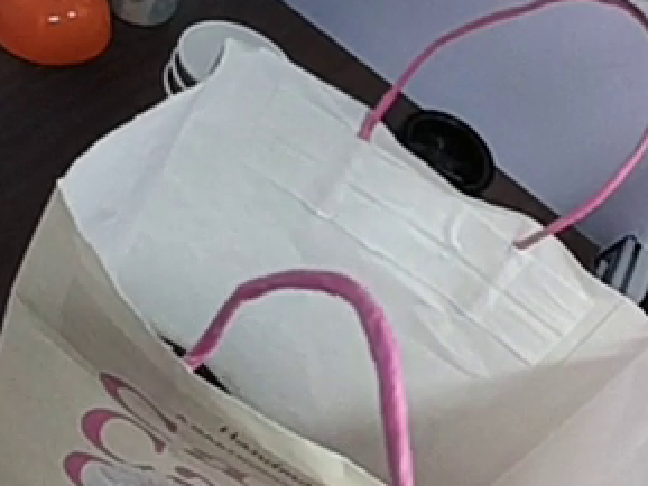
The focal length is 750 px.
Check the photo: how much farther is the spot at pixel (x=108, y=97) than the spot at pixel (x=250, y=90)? roughly 32.2 centimeters
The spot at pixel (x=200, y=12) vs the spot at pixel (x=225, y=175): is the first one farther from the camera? yes
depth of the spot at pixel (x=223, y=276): roughly 30.7 centimeters
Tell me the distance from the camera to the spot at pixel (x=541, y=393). roughly 29.3 centimeters
